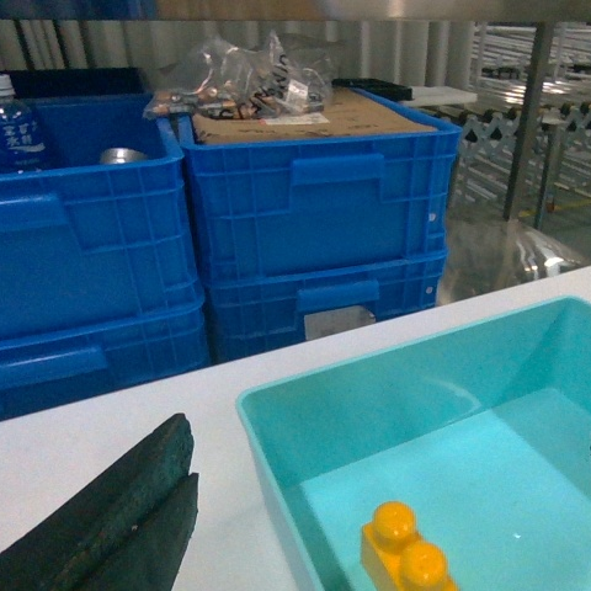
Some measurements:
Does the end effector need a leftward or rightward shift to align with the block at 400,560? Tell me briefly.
Right.
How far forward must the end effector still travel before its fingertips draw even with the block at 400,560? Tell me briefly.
91mm or so.
